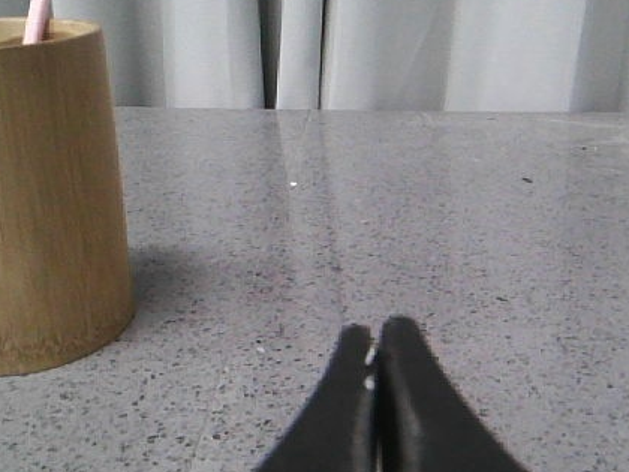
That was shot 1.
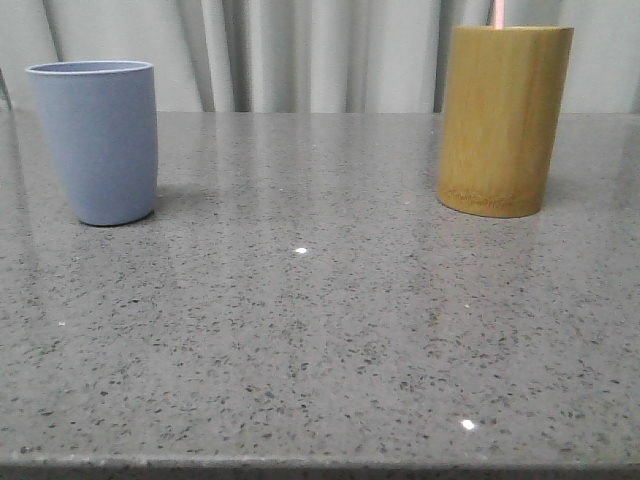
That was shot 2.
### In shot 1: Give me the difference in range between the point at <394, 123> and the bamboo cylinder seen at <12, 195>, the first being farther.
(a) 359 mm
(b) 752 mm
a

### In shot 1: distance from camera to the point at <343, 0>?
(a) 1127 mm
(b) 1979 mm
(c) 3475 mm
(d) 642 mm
d

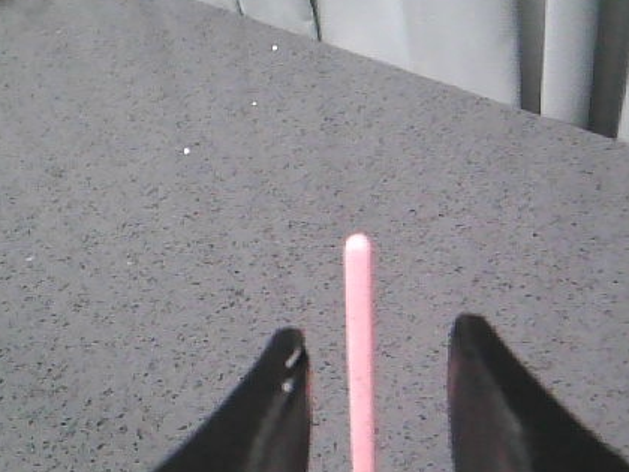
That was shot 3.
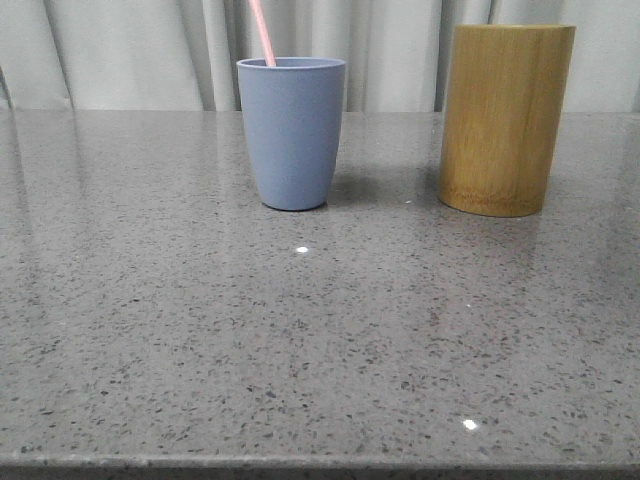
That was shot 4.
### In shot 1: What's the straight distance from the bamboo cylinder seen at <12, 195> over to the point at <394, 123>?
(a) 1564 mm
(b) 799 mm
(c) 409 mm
c

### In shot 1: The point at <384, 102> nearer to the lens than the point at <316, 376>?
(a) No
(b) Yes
a

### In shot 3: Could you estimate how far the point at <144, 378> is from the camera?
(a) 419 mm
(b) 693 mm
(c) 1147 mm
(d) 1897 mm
a

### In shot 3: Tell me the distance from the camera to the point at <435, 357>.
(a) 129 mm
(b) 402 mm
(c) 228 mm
b

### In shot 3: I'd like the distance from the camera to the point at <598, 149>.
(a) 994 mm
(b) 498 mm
b

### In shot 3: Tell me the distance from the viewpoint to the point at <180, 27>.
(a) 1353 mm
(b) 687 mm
b

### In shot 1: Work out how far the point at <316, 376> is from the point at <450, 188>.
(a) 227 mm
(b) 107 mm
a

